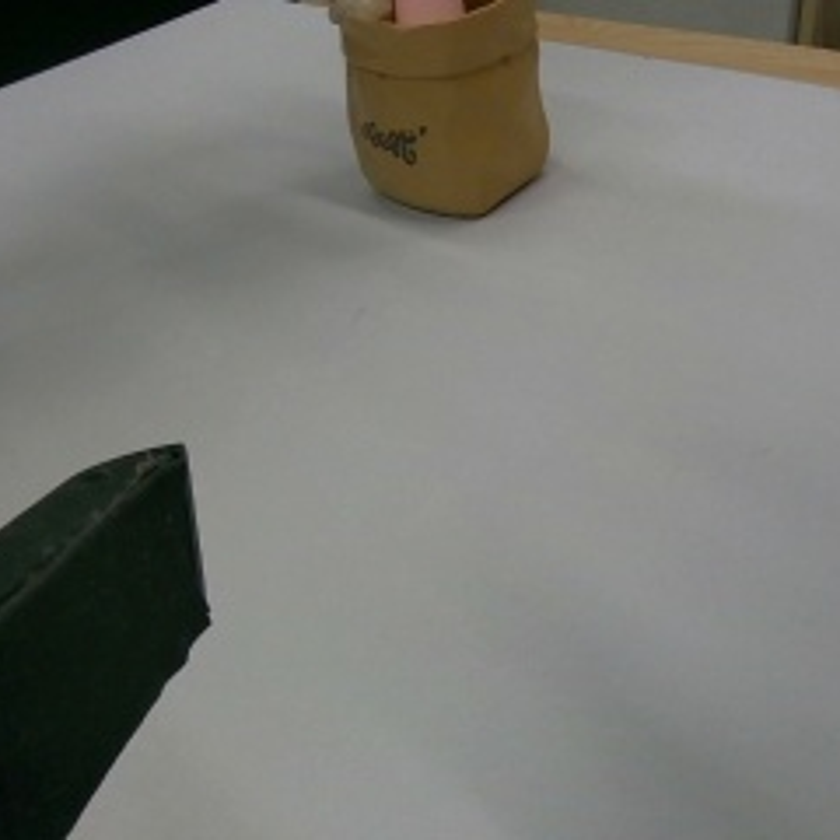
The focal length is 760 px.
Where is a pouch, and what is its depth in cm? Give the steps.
Pixel: (446, 113)
Edges: (348, 108), (540, 108)
Size in the image = 540 - 348 = 192 px
Physical size ≈ 7.7 cm
Distance = focal length * physical size / size in the image = 760 * 7.7 / 192 = 30.5 cm
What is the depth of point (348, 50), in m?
0.29
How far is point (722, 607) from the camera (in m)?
0.17
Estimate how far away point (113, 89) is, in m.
0.50
